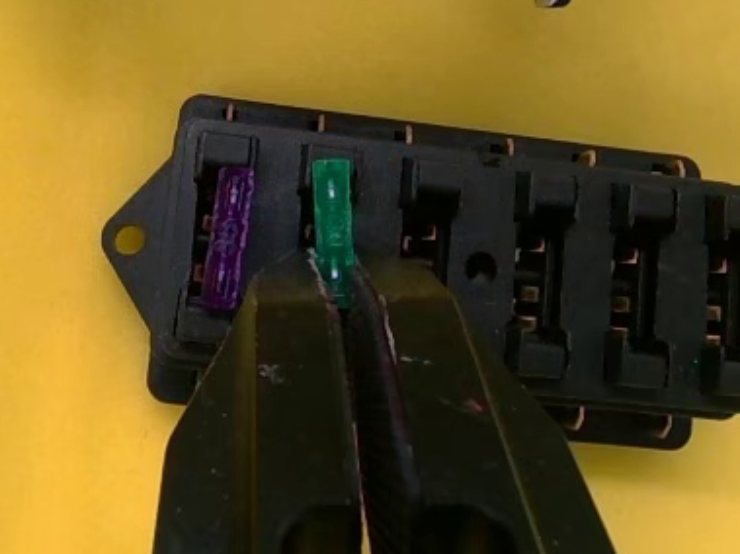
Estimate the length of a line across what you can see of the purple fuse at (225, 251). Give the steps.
Real size ≈ 2.1 cm
Endpoints: (218, 310), (236, 167)
Size in pixels = √((236 - 218)² + (310 - 167)²) = 144 px
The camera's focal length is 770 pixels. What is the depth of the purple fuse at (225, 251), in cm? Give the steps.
Distance = focal length · real size / size in pixels = 770 · 2.1 / 144 = 11.2 cm
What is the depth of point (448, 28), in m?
0.146
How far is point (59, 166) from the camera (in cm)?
13.3
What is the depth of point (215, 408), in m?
0.068
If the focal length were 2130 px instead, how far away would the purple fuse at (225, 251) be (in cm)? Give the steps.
Distance = focal length · real size / size in pixels = 2130 · 2.1 / 144 = 31.1 cm
